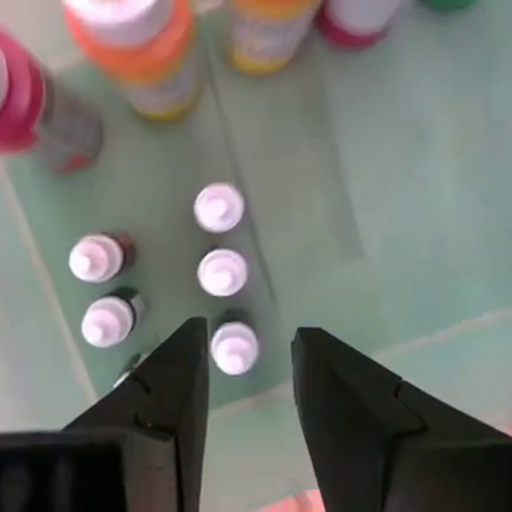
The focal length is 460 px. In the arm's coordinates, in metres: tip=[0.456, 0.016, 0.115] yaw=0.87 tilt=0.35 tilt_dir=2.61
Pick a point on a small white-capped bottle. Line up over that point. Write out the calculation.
Small white-capped bottle: pixel (221, 268)
Where the gripper would land: (251, 302)
Gap right in the picture: about -0.011 m
Gap up in the picture: about 0.017 m
Picture right, in the arm's axes = (cos(yaw), sin(yaw)) = (cos(0.87), sin(0.87)) = (0.645, 0.764)
Picture up, in the arm's axes = (-sin(yaw), cos(yaw)) = (-0.764, 0.645)
Move = gap right * picture right + gap up * picture up = -0.011 * (0.645, 0.764) + 0.017 * (-0.764, 0.645) = (-0.020, 0.003) m
Target = tip + move = (0.456, 0.016) + (-0.020, 0.003) = (0.436, 0.019) m
Distance to move = sqrt((-0.020)^2 + 0.003^2) = 0.02022 m
Lined up before the move (within 0.02 m)? 0.02022 >= 0.02, so no
